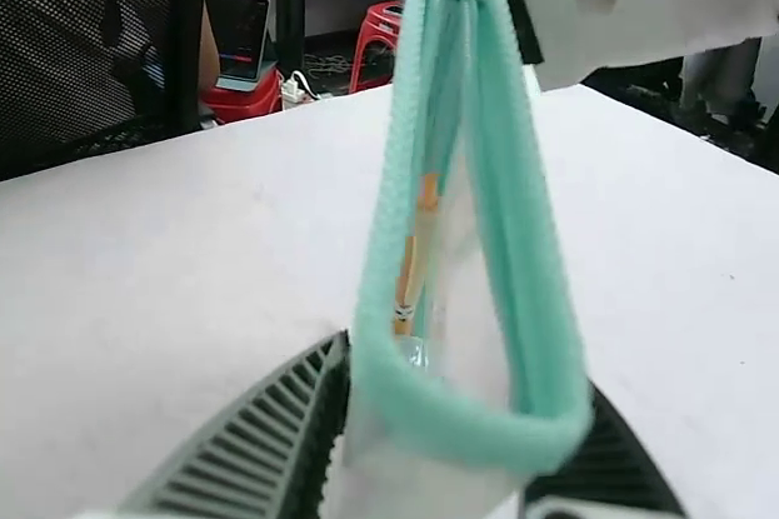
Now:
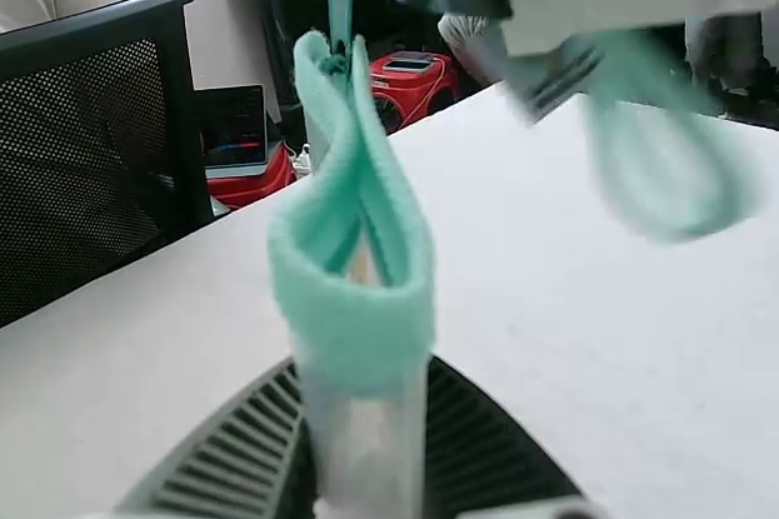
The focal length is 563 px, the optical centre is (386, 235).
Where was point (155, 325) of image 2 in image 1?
[135, 218]
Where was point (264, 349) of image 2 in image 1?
[236, 261]
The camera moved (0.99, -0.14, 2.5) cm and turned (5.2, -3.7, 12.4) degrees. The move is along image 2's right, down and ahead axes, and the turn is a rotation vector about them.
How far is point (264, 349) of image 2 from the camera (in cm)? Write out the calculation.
In image 1: (236, 261)
Lens distortion: small
With the camera's turn undone = (236, 261) rotated by (-5.2, 3.7, -12.4) degrees = (287, 339)
Parallax in x = 287 - 264 = 23 px
Pixels from centre = 287 - 386 = -99 px
Depth = (focal length × move right - pixels from centre × move ahead) / parallax = (563 × 0.99 - (-99) × 2.5) / 23 = (557.37 - (-247.5)) / 23 = 804.87 / 23 = 35.0 cm
